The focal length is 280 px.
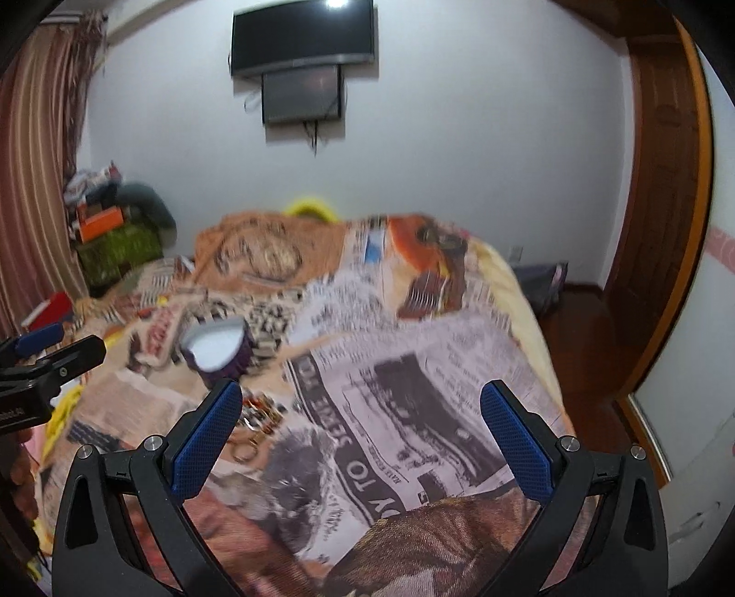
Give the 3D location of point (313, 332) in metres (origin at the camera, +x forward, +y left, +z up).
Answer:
(0.377, 0.059, -0.038)

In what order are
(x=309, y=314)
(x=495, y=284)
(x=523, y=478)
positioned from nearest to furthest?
(x=523, y=478) → (x=309, y=314) → (x=495, y=284)

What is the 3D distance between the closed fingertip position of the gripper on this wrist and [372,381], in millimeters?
163

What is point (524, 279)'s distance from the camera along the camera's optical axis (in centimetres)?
133.1

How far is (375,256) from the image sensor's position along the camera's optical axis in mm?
742

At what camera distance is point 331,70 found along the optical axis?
99.7 cm

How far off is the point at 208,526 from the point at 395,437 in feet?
0.55

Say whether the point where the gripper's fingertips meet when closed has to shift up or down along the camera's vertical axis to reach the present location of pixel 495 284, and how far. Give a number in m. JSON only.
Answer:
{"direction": "up", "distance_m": 0.080}

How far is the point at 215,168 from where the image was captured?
1.32 metres

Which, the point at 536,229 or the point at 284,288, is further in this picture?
the point at 536,229

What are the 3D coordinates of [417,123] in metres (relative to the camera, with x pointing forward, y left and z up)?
(1.189, -0.298, 0.896)

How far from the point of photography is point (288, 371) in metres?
0.28

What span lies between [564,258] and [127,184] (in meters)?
2.76

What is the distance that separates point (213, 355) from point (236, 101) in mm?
1469

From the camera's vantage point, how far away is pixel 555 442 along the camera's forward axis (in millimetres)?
65

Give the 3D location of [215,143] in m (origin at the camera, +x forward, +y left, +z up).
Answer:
(1.243, 0.789, 0.885)

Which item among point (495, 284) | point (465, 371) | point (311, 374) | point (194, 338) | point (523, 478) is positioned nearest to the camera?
point (523, 478)

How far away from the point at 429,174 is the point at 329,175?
51.8 centimetres

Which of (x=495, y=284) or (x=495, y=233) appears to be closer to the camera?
(x=495, y=284)

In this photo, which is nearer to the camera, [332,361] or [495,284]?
[332,361]

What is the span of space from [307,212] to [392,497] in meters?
1.48

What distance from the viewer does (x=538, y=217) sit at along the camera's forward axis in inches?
54.95

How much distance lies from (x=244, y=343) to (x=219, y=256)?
0.38 meters

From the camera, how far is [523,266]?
1.47 m

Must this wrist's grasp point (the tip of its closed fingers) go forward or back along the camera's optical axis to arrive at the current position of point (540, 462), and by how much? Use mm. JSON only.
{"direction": "back", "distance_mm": 69}

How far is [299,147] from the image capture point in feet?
4.20

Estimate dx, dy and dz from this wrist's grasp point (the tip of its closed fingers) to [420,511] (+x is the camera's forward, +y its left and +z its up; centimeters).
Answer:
(1.8, -4.0, -10.1)
